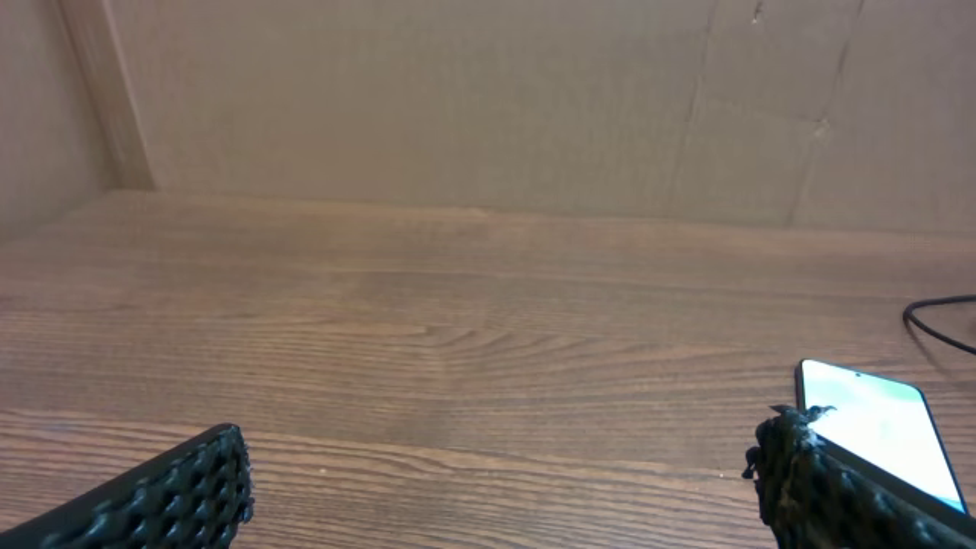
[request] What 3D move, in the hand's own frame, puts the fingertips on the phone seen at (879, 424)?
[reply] Right: 250 millimeters / down: 152 millimeters / forward: 170 millimeters
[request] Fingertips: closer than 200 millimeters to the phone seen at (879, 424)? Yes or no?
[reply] No
